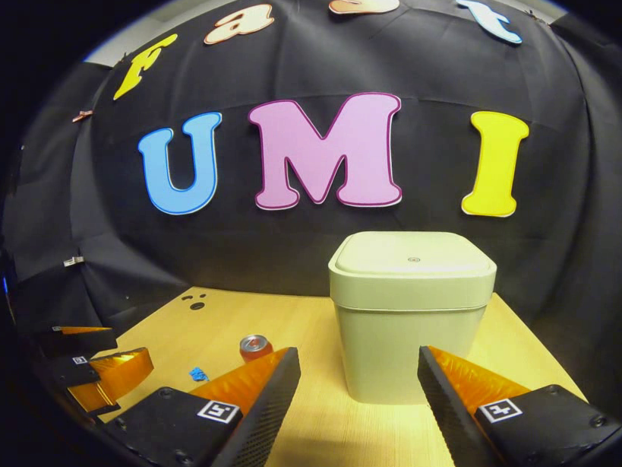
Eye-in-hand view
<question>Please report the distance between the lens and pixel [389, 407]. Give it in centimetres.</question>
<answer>About 29.6cm from the camera.</answer>
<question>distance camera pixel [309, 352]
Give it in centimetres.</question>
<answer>48.9cm, roughly.</answer>
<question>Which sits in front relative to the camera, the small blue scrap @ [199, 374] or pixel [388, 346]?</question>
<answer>It's pixel [388, 346].</answer>
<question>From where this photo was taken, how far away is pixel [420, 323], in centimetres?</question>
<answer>23.6cm, roughly.</answer>
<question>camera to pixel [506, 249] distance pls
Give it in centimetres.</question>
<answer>It's about 49.4cm away.</answer>
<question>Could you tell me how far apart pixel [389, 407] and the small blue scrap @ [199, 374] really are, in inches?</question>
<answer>Estimated: 15.8in.</answer>
